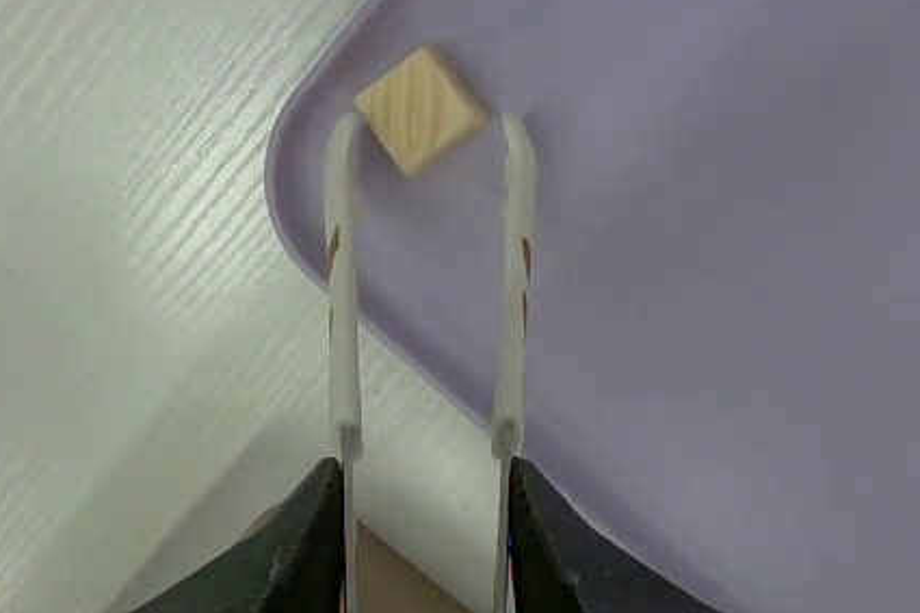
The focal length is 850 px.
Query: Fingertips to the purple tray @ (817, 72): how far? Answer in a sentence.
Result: The Euclidean distance from the gripper fingertips to the purple tray @ (817, 72) is 6.2 in.
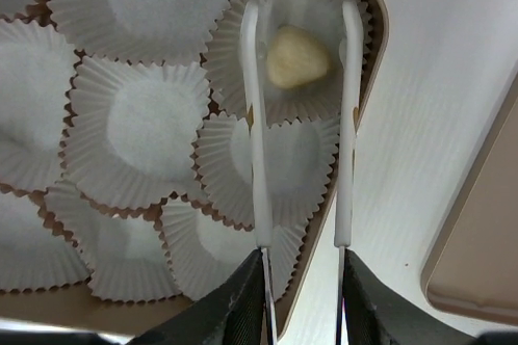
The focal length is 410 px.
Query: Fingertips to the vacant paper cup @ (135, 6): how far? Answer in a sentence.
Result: The Euclidean distance from the gripper fingertips to the vacant paper cup @ (135, 6) is 5.3 in.
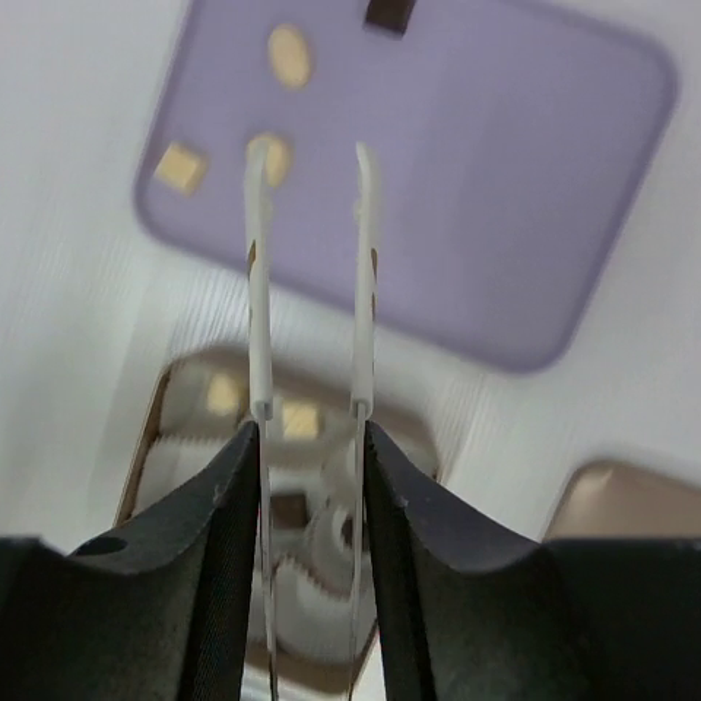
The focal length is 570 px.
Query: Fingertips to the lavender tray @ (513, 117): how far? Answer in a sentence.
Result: The Euclidean distance from the gripper fingertips to the lavender tray @ (513, 117) is 11.8 in.
